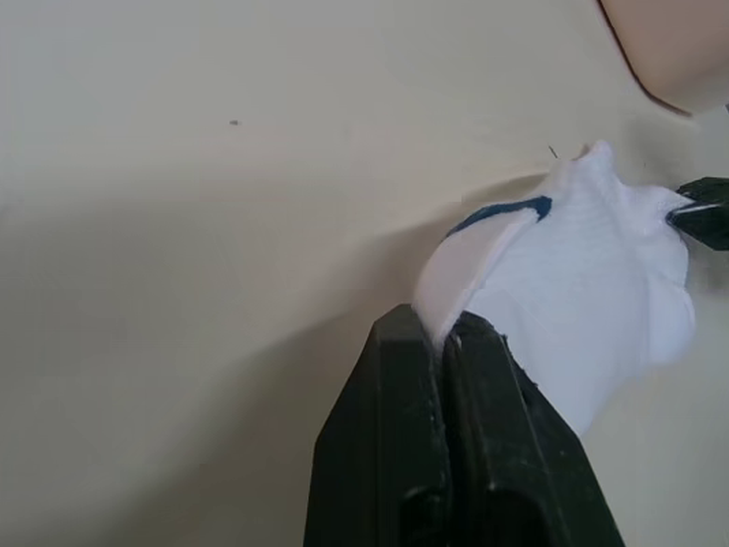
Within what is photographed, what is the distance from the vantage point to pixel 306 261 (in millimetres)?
110

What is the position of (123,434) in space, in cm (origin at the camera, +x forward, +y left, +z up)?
(7.9, 3.5, -2.4)

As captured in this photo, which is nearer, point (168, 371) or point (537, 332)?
point (168, 371)

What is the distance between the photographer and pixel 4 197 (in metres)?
0.08

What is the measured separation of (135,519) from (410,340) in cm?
4.6

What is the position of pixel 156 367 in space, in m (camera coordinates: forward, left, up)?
(0.085, 0.033, -0.015)

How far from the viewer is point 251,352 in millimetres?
95

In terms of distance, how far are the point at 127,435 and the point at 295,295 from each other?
3.9 cm

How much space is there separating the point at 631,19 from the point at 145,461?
38.9cm

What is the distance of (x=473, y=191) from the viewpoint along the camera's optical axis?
0.524ft

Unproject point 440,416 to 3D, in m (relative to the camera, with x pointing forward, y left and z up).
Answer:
(0.065, -0.009, -0.017)

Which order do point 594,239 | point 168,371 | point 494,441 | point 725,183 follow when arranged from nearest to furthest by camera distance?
point 494,441
point 168,371
point 594,239
point 725,183

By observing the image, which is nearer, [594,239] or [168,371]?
[168,371]

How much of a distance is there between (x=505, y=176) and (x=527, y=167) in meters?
0.02

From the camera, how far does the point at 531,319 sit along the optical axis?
0.410ft

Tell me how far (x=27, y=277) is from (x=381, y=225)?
73 mm

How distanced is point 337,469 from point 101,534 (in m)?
0.04

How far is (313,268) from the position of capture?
0.11 m

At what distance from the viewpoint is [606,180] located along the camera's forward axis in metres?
0.18

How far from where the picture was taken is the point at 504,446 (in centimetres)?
6.1

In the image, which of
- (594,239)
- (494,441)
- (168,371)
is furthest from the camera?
(594,239)

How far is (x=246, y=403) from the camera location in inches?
3.57

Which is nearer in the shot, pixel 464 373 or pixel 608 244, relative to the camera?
pixel 464 373
